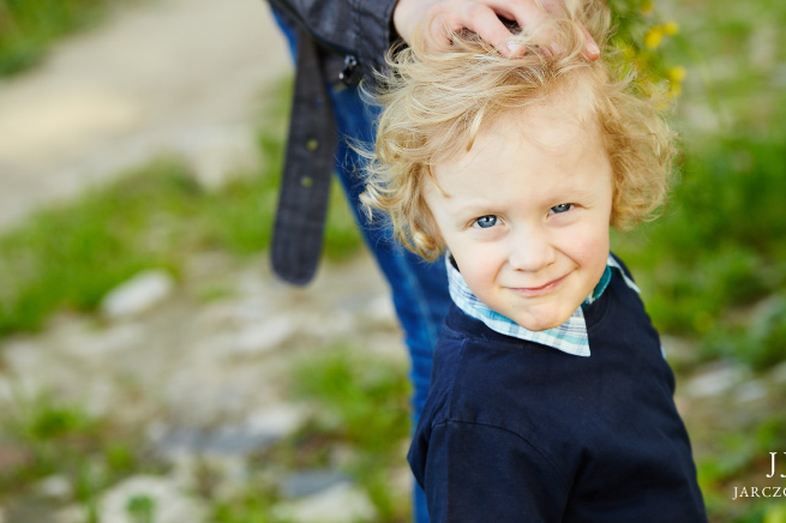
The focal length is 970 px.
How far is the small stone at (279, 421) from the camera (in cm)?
271.1
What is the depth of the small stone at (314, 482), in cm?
242.6
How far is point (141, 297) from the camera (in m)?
3.545
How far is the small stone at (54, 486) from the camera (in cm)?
251.0
